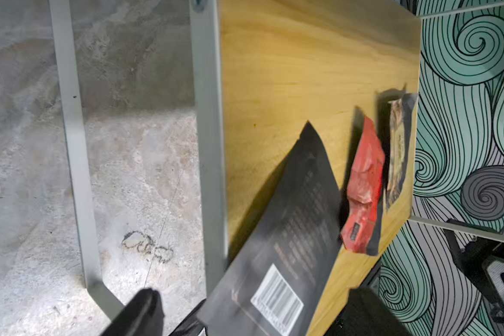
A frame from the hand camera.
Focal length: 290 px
[INFO] range to the barcode bag at (258, 309) from gripper tips: 0.02 m
